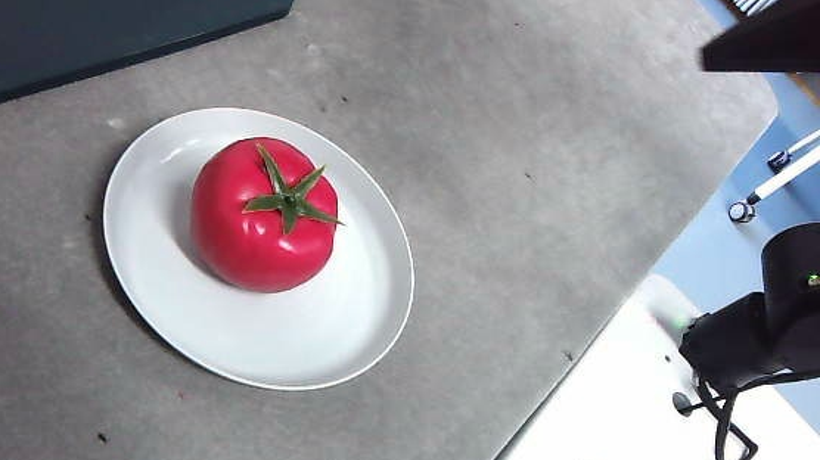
[request] Which is closer to where the photo was taken from, the plate or the tomato?
[reply] the tomato
[request] Give your best guess for how wide the plate is. A rough figure will do. Write numbers in words.
[reply] nineteen centimetres
